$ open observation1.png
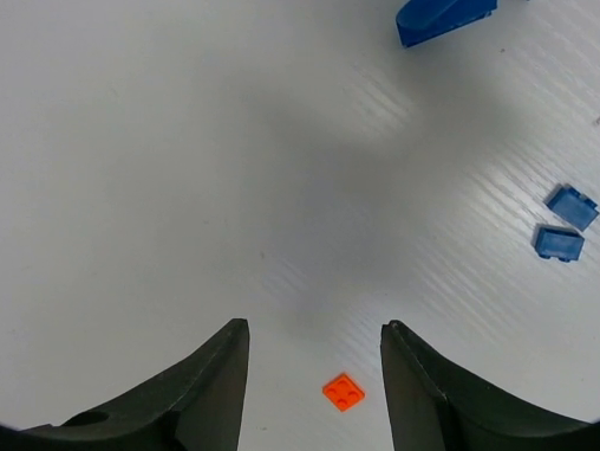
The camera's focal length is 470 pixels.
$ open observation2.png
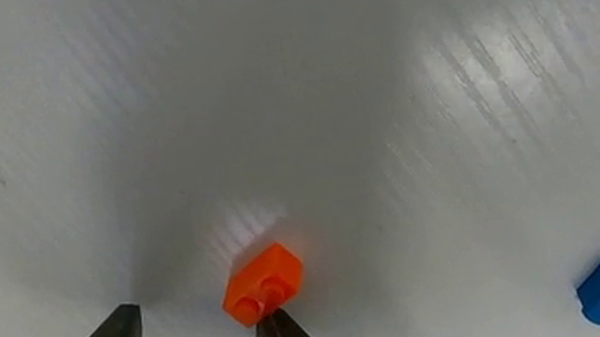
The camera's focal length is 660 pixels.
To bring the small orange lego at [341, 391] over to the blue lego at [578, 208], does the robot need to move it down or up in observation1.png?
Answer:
Up
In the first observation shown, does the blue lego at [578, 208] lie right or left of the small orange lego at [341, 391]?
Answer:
Right
